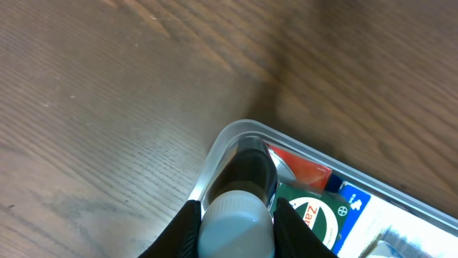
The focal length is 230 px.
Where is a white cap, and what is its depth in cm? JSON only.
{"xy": [236, 233], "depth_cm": 7.3}
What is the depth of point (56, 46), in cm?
23.4
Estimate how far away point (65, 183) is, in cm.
25.0
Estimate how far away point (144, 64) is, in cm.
23.5
